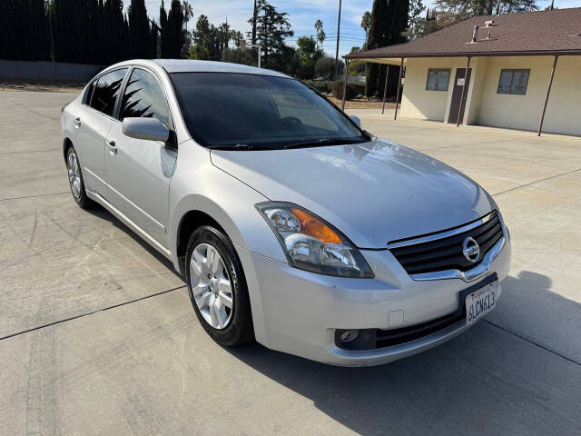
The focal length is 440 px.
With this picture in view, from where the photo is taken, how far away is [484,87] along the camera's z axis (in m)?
19.2

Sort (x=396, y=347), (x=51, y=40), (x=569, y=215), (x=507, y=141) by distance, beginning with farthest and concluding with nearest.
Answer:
(x=51, y=40)
(x=507, y=141)
(x=569, y=215)
(x=396, y=347)

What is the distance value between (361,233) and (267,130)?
1.37 m

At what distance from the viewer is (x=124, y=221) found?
361 centimetres

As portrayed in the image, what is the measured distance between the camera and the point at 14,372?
2264 millimetres

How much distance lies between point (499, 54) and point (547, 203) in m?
13.0

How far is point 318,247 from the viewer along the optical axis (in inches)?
79.7

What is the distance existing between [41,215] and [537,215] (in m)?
5.69

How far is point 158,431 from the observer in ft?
6.41

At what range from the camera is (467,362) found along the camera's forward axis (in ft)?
8.26

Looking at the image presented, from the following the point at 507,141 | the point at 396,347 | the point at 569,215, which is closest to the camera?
the point at 396,347

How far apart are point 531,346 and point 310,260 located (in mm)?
1667

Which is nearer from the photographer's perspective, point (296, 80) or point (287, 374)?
point (287, 374)

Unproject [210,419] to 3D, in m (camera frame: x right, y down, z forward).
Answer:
(-0.37, 0.93, 2.03)

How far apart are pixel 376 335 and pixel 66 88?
37994 mm

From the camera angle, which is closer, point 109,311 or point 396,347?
point 396,347

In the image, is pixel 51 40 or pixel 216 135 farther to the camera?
pixel 51 40

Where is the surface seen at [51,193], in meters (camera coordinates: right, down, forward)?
(-2.97, -0.31, 5.45)

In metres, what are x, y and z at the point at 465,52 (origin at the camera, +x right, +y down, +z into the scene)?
(7.04, -6.68, 17.67)

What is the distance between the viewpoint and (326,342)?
2.01 m

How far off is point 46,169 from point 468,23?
72.5 feet

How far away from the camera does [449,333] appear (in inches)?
85.9

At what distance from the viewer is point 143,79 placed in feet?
11.4
